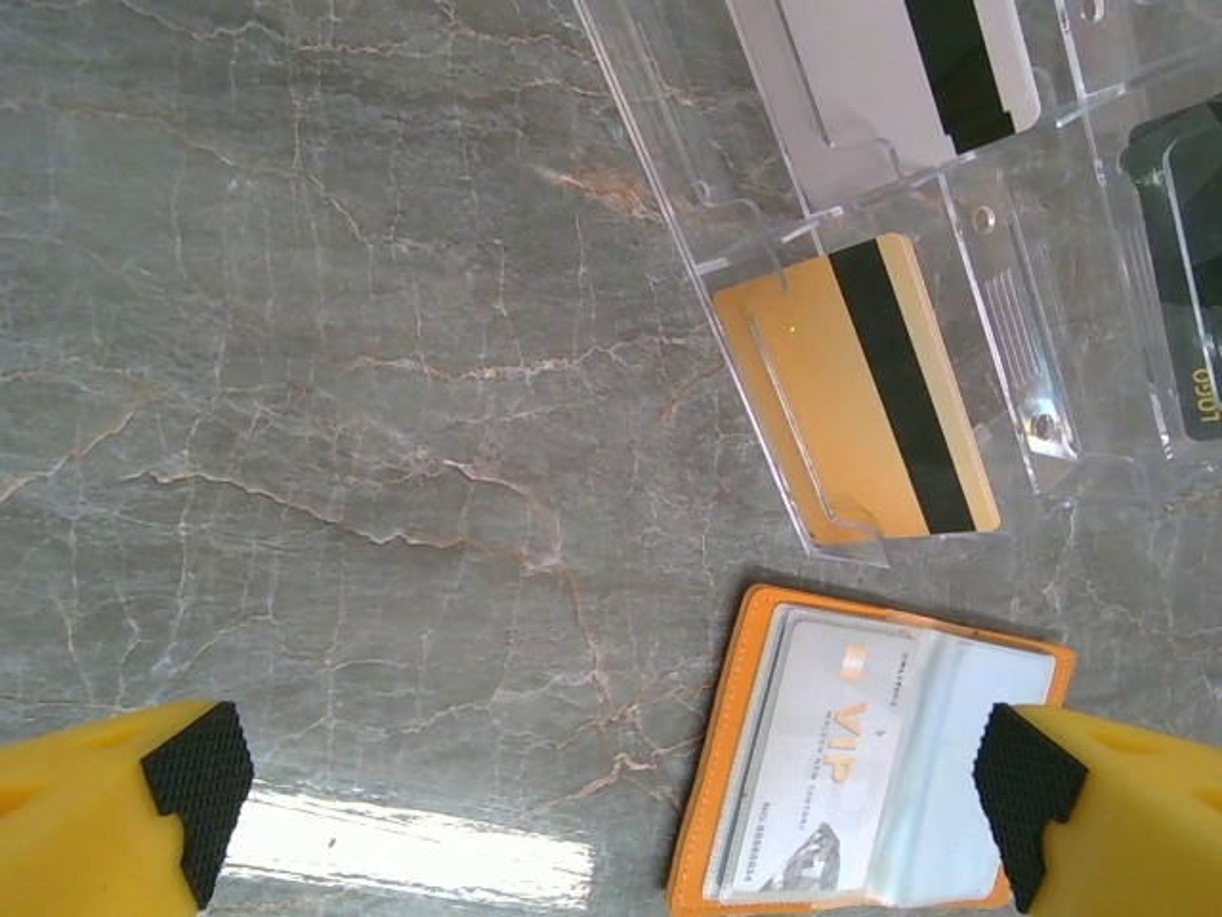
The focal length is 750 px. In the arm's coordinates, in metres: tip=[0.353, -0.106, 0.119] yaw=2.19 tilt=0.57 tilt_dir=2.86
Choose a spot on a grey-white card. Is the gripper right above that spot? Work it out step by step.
Grey-white card: pixel (879, 65)
Where the gripper would land: (424, 559)
Offset right in the image ~ 0.097 m
Offset up in the image ~ 0.116 m
Image right, in the arm's axes = (cos(yaw), sin(yaw)) = (cos(2.19), sin(2.19)) = (-0.580, 0.814)
Image up, in the arm's axes = (-sin(yaw), cos(yaw)) = (-0.814, -0.580)
Move = offset right * image right + offset up * image up = 0.097 * (-0.580, 0.814) + 0.116 * (-0.814, -0.580) = (-0.151, 0.012) m
New position = tip + move = (0.353, -0.106) + (-0.151, 0.012) = (0.202, -0.094) m
Length of the move = sqrt((-0.151)**2 + 0.012**2) = 0.151 m
Lined up (within 0.02 m)? 0.151 >= 0.02, so no
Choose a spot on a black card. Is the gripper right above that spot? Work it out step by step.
Black card: pixel (1184, 266)
Where the gripper would land: (424, 559)
Offset right in the image ~ 0.170 m
Offset up in the image ~ 0.069 m
Image right, in the arm's axes = (cos(yaw), sin(yaw)) = (cos(2.19), sin(2.19)) = (-0.580, 0.814)
Image up, in the arm's axes = (-sin(yaw), cos(yaw)) = (-0.814, -0.580)
Move = offset right * image right + offset up * image up = 0.170 * (-0.580, 0.814) + 0.069 * (-0.814, -0.580) = (-0.155, 0.098) m
New position = tip + move = (0.353, -0.106) + (-0.155, 0.098) = (0.198, -0.008) m
Length of the move = sqrt((-0.155)**2 + 0.098**2) = 0.183 m
Lined up (within 0.02 m)? 0.183 >= 0.02, so no
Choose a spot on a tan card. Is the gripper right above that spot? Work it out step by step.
Tan card: pixel (862, 392)
Where the gripper would land: (424, 559)
Offset right in the image ~ 0.111 m
Offset up in the image ~ 0.040 m
Image right, in the arm's axes = (cos(yaw), sin(yaw)) = (cos(2.19), sin(2.19)) = (-0.580, 0.814)
Image up, in the arm's axes = (-sin(yaw), cos(yaw)) = (-0.814, -0.580)
Move = offset right * image right + offset up * image up = 0.111 * (-0.580, 0.814) + 0.040 * (-0.814, -0.580) = (-0.097, 0.067) m
New position = tip + move = (0.353, -0.106) + (-0.097, 0.067) = (0.256, -0.039) m
Length of the move = sqrt((-0.097)**2 + 0.067**2) = 0.118 m
Lined up (within 0.02 m)? 0.118 >= 0.02, so no
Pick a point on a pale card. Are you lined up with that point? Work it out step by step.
Pale card: pixel (833, 753)
Where the gripper would land: (424, 559)
Offset right in the image ~ 0.124 m
Offset up in the image ~ -0.076 m
Image right, in the arm's axes = (cos(yaw), sin(yaw)) = (cos(2.19), sin(2.19)) = (-0.580, 0.814)
Image up, in the arm's axes = (-sin(yaw), cos(yaw)) = (-0.814, -0.580)
Move = offset right * image right + offset up * image up = 0.124 * (-0.580, 0.814) + (-0.076) * (-0.814, -0.580) = (-0.010, 0.145) m
New position = tip + move = (0.353, -0.106) + (-0.010, 0.145) = (0.343, 0.039) m
Length of the move = sqrt((-0.010)**2 + 0.145**2) = 0.145 m
Lined up (within 0.02 m)? 0.145 >= 0.02, so no
